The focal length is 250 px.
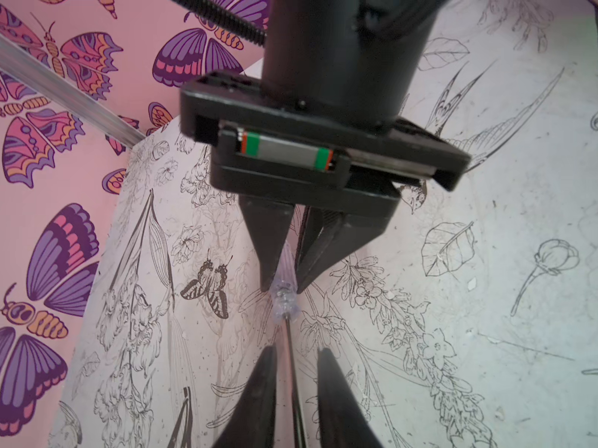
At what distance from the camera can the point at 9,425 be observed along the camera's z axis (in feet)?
1.16

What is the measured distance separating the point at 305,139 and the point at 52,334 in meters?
0.57

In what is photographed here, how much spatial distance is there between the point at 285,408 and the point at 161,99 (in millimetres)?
608

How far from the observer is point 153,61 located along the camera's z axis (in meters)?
0.48

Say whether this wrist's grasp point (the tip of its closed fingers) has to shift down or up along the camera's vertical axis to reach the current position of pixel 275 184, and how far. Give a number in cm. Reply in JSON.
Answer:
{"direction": "up", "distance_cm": 6.2}

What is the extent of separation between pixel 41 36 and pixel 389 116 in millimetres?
660

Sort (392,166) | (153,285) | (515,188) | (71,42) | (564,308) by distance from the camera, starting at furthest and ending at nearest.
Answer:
(71,42)
(153,285)
(515,188)
(564,308)
(392,166)

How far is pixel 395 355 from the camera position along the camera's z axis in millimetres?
187

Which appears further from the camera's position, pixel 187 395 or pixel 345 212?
pixel 187 395

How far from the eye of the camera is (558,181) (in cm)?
17.5

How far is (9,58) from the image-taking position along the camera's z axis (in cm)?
43.8

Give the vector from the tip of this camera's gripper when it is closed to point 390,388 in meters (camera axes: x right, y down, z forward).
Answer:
(0.067, 0.060, 0.087)

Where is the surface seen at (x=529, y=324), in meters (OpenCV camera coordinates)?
(0.142, 0.058, 0.159)

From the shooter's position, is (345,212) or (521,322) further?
(521,322)

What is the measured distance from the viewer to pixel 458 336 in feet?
0.57

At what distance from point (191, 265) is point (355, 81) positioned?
317 mm

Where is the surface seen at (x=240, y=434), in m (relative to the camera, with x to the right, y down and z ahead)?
(-0.013, 0.045, 0.059)

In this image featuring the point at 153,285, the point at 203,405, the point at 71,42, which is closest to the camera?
the point at 203,405

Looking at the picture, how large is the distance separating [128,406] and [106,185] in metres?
0.44

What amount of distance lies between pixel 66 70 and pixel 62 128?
108 mm

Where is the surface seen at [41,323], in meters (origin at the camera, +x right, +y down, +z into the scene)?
(-0.421, 0.152, 0.408)

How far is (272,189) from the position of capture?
0.286ft

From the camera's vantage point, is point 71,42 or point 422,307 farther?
point 71,42

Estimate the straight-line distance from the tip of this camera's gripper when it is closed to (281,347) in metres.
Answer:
0.15

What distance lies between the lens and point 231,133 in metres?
0.08

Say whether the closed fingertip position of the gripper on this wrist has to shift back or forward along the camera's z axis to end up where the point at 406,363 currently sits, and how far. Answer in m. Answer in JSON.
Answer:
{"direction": "forward", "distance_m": 0.088}

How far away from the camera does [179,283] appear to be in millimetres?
334
